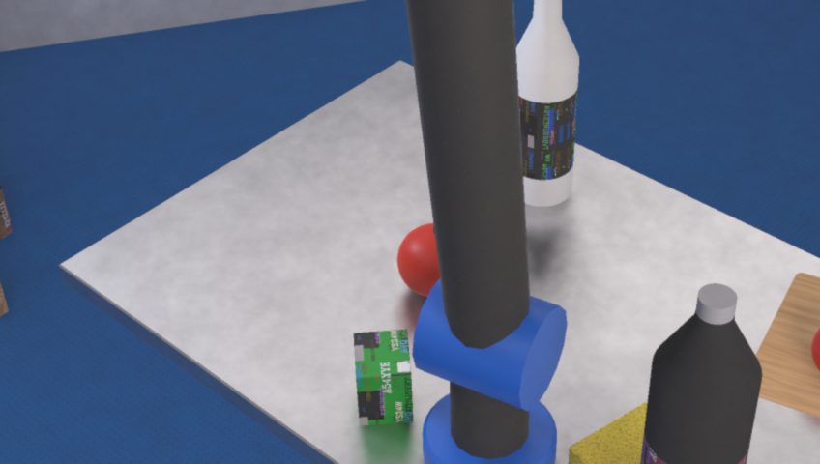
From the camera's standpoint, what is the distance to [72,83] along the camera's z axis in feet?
11.70

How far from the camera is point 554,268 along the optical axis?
1.57 meters

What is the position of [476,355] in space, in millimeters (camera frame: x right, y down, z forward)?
(58, 109, 1208)

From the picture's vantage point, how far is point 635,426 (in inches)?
52.63

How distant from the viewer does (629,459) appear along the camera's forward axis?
1.30 metres

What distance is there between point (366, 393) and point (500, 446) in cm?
15.0

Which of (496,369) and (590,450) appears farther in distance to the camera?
(590,450)

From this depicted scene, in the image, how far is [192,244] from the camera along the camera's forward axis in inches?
63.80

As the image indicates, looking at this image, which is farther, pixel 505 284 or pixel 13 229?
pixel 13 229

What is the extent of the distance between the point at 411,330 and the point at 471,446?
226 mm

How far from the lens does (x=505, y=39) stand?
97.8cm

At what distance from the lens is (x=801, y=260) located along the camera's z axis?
1564 millimetres

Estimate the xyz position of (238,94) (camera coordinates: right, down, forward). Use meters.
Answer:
(-0.438, -0.352, 3.504)

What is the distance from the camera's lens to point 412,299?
1.53 meters

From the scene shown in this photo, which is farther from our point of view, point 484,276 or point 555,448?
point 555,448

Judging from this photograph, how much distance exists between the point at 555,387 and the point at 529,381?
212 millimetres

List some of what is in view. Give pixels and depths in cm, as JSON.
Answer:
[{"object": "box", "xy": [383, 377], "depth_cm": 134.5}]

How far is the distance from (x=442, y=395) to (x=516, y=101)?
0.47 meters
